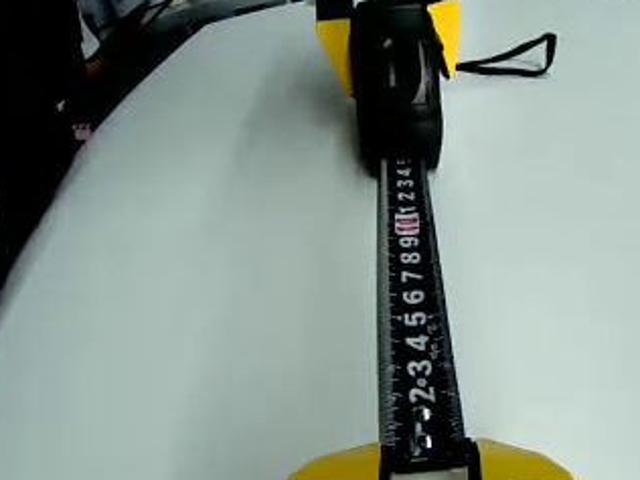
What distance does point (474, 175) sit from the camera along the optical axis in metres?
0.21

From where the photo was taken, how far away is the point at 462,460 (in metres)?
0.11

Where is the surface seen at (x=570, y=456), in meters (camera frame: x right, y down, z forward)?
(0.075, 0.070, 0.106)

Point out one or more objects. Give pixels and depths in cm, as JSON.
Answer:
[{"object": "case", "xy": [395, 77], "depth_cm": 19.5}]

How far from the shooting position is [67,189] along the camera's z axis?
1.076 ft

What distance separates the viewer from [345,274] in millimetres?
186

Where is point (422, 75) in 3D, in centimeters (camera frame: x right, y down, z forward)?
(4.7, -8.1, 19.4)

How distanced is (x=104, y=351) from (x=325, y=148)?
174 millimetres

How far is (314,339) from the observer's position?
0.545 feet

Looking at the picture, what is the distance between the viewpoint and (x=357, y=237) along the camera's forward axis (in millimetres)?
201

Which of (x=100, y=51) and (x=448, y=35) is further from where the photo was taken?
(x=100, y=51)

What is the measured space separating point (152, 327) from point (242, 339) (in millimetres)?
50

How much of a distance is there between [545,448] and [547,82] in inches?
10.74

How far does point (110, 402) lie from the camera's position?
0.545 ft

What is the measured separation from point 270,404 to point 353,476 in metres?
0.07

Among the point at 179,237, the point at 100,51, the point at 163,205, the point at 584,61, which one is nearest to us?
the point at 179,237

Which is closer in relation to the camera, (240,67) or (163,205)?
(163,205)

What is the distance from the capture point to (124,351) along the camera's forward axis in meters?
0.18
